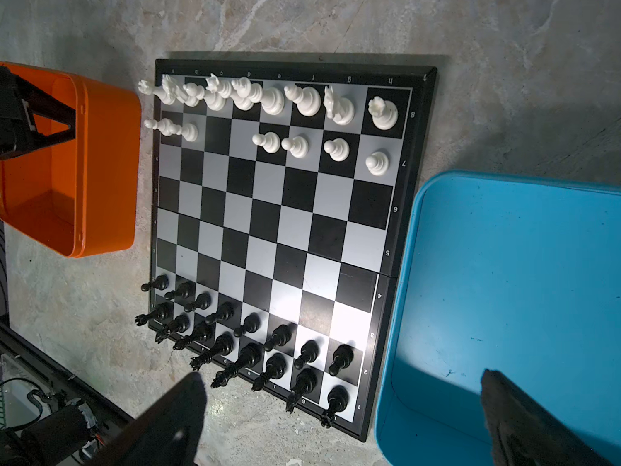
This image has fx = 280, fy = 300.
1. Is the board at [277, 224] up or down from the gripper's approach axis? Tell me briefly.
You'd move down.
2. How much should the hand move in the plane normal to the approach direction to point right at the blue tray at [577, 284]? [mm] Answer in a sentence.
It's 155 millimetres to the right and 25 millimetres down in the gripper's frame.
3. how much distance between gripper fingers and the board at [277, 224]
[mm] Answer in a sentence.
The distance separating the board at [277, 224] from the fingertips is 174 millimetres.
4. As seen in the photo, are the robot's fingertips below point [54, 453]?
No.
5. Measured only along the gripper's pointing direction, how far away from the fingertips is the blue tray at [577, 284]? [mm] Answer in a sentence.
Moving straight along its axis, the tool tip reaches the level of the blue tray at [577, 284] after 84 millimetres.
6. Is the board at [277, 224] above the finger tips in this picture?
Yes.
